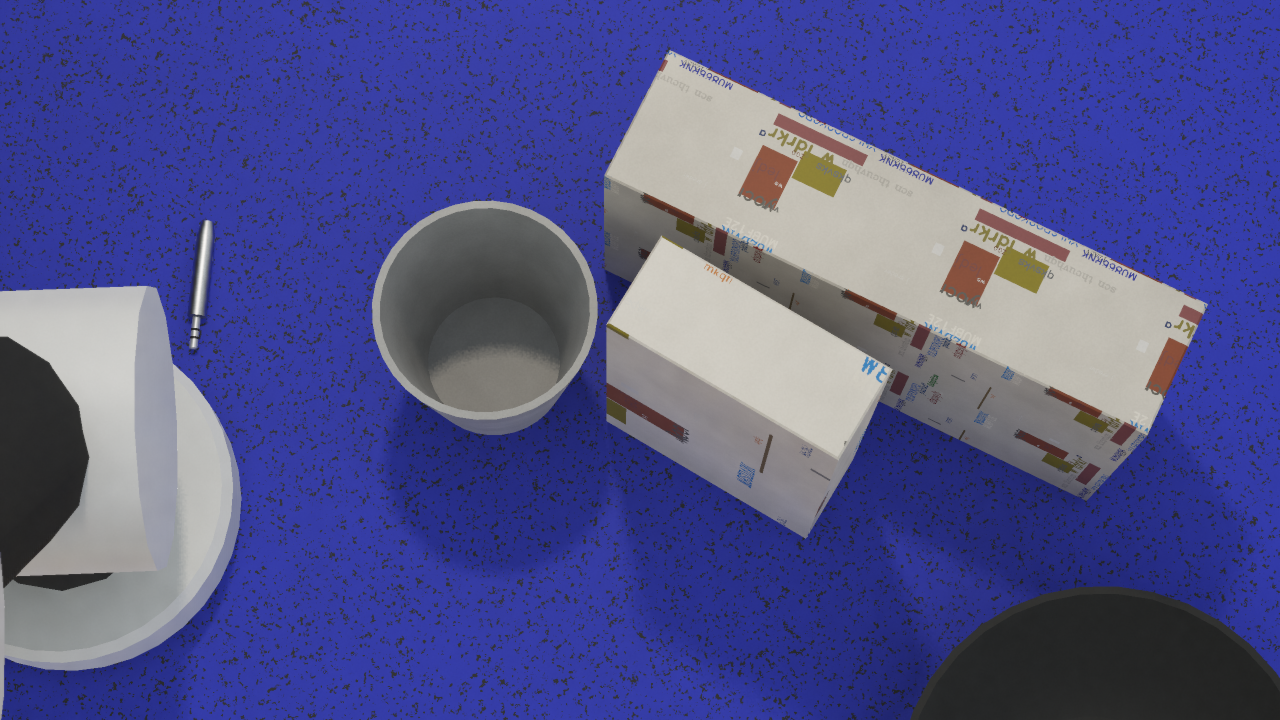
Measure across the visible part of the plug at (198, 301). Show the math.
True span ≈ 5.5 cm
Edge pixels: (193, 349), (207, 220)
Span in pixels = √((207 − 193)² + (349 − 220)²) = 130 px
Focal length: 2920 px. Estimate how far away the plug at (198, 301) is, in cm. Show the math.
Distance from the camera = focal length × true span ÷ span in pixels = 2920 × 5.5 ÷ 130 = 123.5 cm
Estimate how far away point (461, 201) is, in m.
1.233
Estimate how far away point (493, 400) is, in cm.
121.0
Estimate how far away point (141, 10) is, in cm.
125.0
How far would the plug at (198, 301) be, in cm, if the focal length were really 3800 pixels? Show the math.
Distance from the camera = focal length × true span ÷ span in pixels = 3800 × 5.5 ÷ 130 = 160.8 cm
